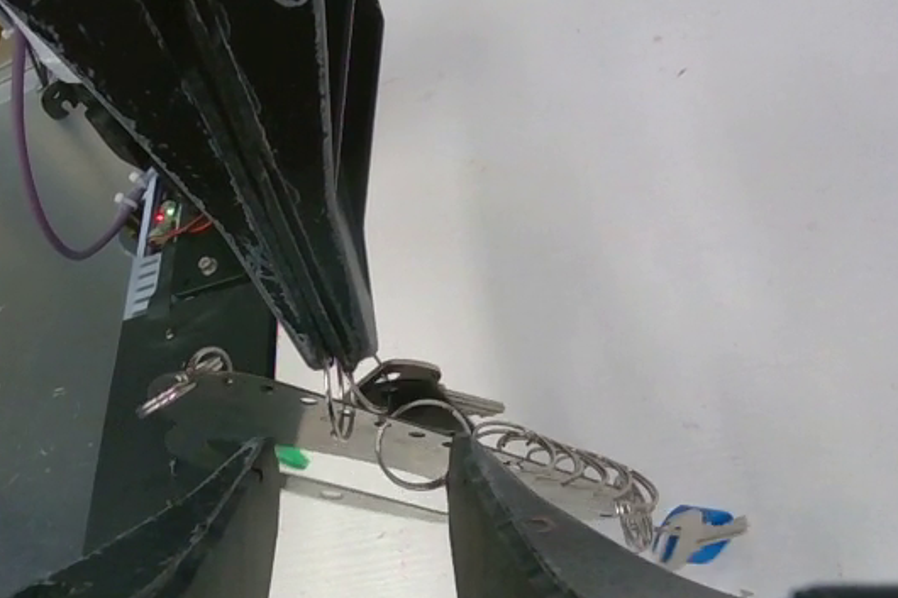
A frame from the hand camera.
Question: If the black key seen at [404, 380] were shoved straight away from the blue key seen at [697, 532], which way would it slide in the camera's view, right or left?
Answer: left

Question: If the camera moved only as far as the blue key seen at [697, 532] is away, would it still fall short of the black key seen at [404, 380]?
Answer: no

Question: If this photo is mirrored horizontally, which side of the black key seen at [404, 380] will the blue key seen at [697, 532] be on, right or left?
Answer: left

Question: If rows were numbered upward starting from the bottom edge, which of the blue key seen at [697, 532] or the black key seen at [404, 380] would be in a higher-numbered row?
Answer: the black key

